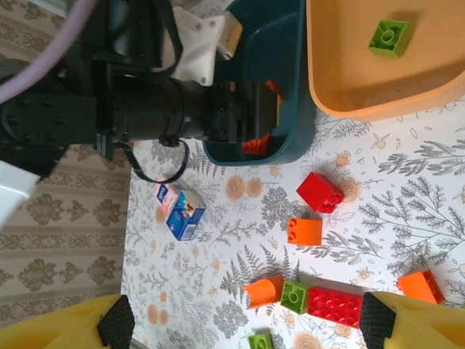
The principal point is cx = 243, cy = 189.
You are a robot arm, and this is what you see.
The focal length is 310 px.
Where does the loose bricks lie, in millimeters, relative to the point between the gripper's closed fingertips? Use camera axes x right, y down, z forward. [89, -32, 264]
